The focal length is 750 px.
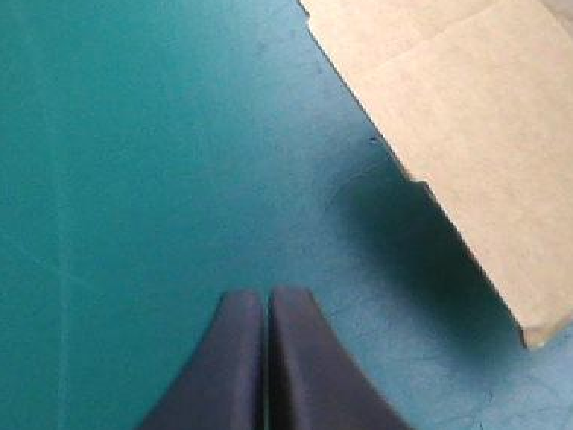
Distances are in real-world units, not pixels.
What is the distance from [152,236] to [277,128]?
8.3cm

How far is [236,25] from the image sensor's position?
40.1 centimetres

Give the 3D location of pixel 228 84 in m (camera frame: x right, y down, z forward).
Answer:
(-0.030, -0.069, 0.391)

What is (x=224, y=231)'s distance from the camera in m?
0.368

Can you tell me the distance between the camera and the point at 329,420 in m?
0.081

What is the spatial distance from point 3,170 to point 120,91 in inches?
2.96

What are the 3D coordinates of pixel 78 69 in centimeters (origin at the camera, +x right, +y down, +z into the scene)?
(-11.6, -8.1, 40.9)

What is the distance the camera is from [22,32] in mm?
423

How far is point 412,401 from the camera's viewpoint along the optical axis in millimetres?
332

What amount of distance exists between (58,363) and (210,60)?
0.172 meters

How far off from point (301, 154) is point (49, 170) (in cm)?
13.5

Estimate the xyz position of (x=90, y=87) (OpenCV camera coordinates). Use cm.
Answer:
(-10.8, -7.0, 40.5)

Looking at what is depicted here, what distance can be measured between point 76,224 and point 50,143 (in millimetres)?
50

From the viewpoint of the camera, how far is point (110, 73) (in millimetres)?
405

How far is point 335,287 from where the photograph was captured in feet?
1.153

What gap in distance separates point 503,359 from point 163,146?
0.191 meters

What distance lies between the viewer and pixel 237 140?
38.1cm

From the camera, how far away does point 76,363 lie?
0.362 meters
